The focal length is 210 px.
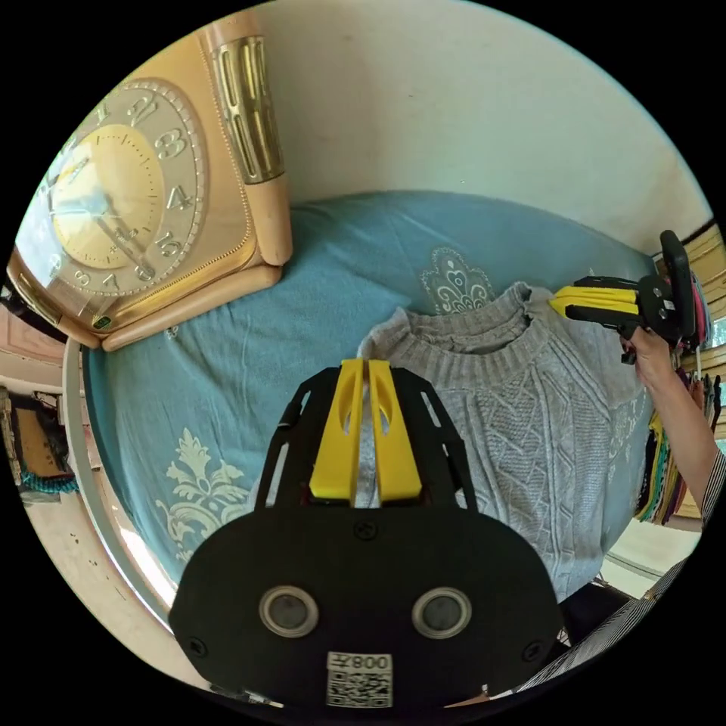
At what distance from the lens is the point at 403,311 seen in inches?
7.97

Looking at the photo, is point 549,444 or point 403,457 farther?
point 549,444

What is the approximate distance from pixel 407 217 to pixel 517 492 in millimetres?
376

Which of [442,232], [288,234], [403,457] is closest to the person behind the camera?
[403,457]

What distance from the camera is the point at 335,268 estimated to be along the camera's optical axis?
0.712ft

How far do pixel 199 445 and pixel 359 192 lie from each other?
38.1cm

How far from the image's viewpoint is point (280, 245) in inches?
6.55

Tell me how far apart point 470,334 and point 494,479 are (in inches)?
6.53

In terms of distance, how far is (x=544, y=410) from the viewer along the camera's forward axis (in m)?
0.207

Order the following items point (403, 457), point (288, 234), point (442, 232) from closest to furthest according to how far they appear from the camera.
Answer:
point (403, 457)
point (288, 234)
point (442, 232)

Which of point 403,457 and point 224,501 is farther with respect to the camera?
point 224,501

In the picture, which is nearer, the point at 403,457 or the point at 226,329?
the point at 403,457

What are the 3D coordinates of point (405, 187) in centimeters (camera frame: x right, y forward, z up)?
(5.5, 23.5, 25.7)

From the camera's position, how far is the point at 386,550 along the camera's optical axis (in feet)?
0.137

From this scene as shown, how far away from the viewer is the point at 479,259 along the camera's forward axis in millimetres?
232

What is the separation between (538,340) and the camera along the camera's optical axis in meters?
0.214

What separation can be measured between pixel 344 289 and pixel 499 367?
19.2 cm

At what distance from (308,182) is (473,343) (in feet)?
0.921

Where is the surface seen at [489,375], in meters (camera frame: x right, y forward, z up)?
(0.134, 0.210, -0.008)

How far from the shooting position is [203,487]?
18.5cm

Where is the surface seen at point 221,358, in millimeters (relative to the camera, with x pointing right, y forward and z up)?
(-162, 202, 10)

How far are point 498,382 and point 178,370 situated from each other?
0.377m

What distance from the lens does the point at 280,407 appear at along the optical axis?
0.659ft
